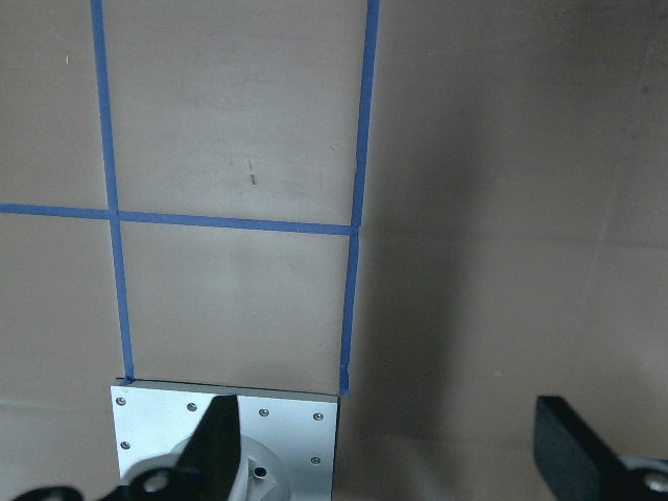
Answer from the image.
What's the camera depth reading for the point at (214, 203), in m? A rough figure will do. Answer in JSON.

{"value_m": 0.47}

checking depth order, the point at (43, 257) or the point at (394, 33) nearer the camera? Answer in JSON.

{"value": "point at (394, 33)"}

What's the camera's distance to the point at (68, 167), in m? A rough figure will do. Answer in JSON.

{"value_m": 0.46}

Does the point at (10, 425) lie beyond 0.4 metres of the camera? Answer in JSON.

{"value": true}

